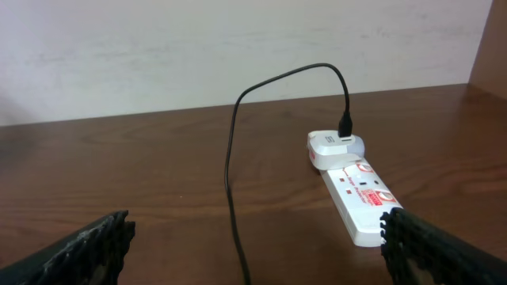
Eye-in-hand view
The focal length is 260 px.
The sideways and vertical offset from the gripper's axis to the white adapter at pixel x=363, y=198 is 12.5 centimeters right and 10.6 centimeters down.
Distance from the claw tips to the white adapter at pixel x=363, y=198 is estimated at 23.2 centimeters.
